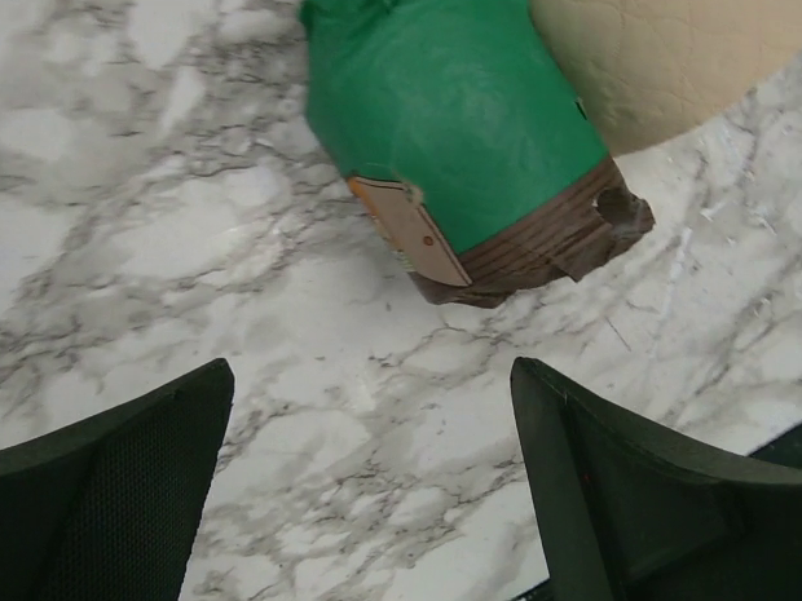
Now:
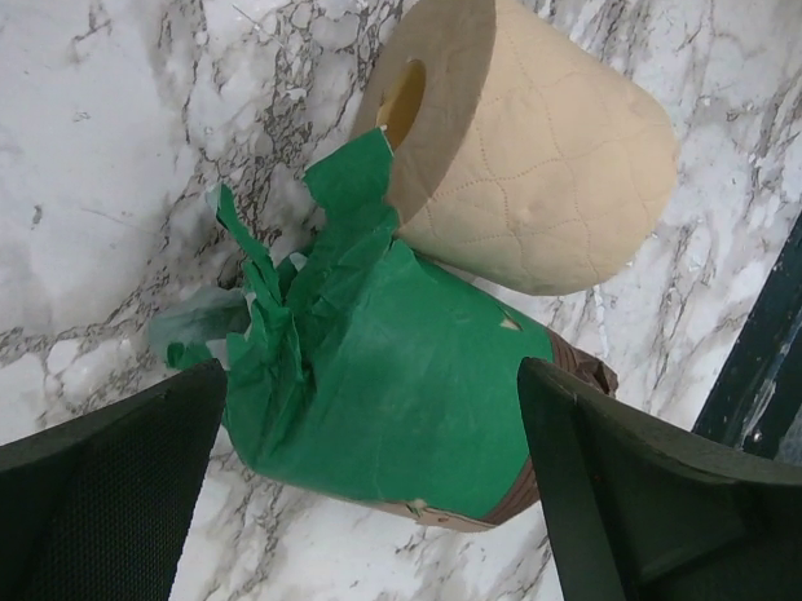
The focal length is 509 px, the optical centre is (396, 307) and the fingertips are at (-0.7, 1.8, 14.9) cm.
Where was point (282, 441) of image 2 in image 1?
[345, 55]
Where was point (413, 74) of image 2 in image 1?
out of view
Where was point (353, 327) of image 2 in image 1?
out of view
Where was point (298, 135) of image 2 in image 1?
out of view
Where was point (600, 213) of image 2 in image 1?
[711, 29]
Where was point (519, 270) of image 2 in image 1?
[611, 75]
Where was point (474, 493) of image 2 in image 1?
[468, 214]
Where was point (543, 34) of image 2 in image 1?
out of view
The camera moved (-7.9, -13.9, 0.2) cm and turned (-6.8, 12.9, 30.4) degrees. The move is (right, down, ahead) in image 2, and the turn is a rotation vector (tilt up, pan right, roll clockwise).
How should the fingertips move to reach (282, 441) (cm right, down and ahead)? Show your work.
Same point in image 1: (345, 55)
Lens distortion: small
Corrected for the turn = (345, 55) rotated by (6.8, -12.9, -30.4) degrees = (62, 56)
Parallax in y = 56 - 441 = -385 px
Pixels from centre = 56 - 307 = -251 px
Depth = (focal length × move down - pixels from centre × move ahead) / parallax = (509 × (-13.9) - (-251) × 0.2) / (-385) = (-7075.1 - (-50.2)) / (-385) = -7024.9 / (-385) = 18.2 cm
Right of the camera = (x - centre x) × depth / focal length = (282 - 396) × 18.2 / 509 = -4.1 cm
Down from the camera = (y - centre y) × depth / focal length = (441 - 307) × 18.2 / 509 = 4.8 cm
Offset = (right, down, depth) - fingertips = (-4.1, 4.8, 18.2) - (-0.7, 1.8, 14.9) = (-3.4, 3.0, 3.3) cm
Between the fingers? no
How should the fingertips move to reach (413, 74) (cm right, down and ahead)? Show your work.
Same point in image 1: out of view, so can't triangulate
Estimated depth ≈ 21.0 cm
Right of the camera = (x - centre x) × depth / focal length = (413 - 396) × 21.0 / 509 = 0.7 cm
Down from the camera = (y - centre y) × depth / focal length = (74 - 307) × 21.0 / 509 = -9.6 cm
Offset = (right, down, depth) - fingertips = (0.7, -9.6, 21.0) - (-0.7, 1.8, 14.9) = (1.4, -11.4, 6.1) cm
Between the fingers? no
